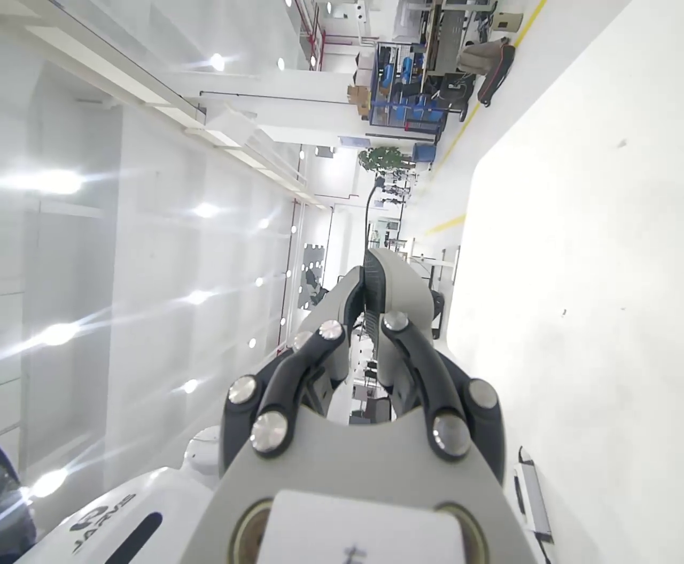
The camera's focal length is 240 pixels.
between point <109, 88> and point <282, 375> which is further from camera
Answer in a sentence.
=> Of point <109, 88> and point <282, 375>, the more remote from the camera is point <109, 88>.
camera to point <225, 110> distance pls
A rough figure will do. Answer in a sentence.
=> Seen from the camera, point <225, 110> lies at a depth of 4.7m.
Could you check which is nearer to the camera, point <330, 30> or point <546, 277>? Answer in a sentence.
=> Looking at point <330, 30> and point <546, 277>, the camera sits closer to point <546, 277>.
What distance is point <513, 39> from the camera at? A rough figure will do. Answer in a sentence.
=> The image puts point <513, 39> at a depth of 2.2m.
